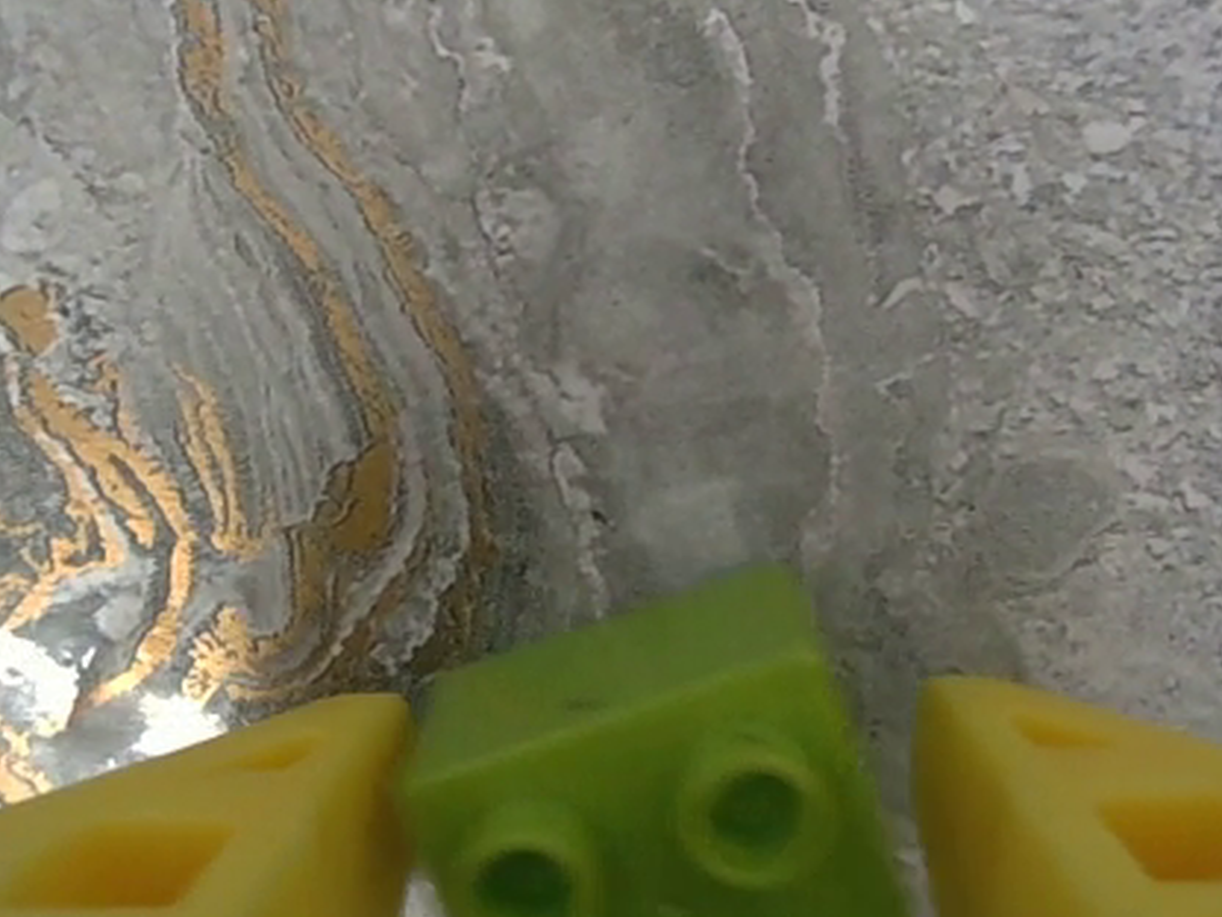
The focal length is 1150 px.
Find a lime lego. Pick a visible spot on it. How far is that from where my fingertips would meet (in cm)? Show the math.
Where the fingertips would meet: pixel (663, 738), depth ≈ 9.3 cm
Lime lego: pixel (647, 789), depth ≈ 7.6 cm
Forward = object depth - fingertip depth = 7.6 - 9.3 = -1.7 cm
Right of the fingertips ≈ -0.1 cm
Down from the fingertips ≈ -0.3 cm
Distance = sqrt(forward^2 + right^2 + down^2) = sqrt((-1.7)^2 + (-0.1)^2 + (-0.3)^2) = 1.7 cm
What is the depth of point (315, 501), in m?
0.096
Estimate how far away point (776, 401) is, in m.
0.096
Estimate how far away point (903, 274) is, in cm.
9.5
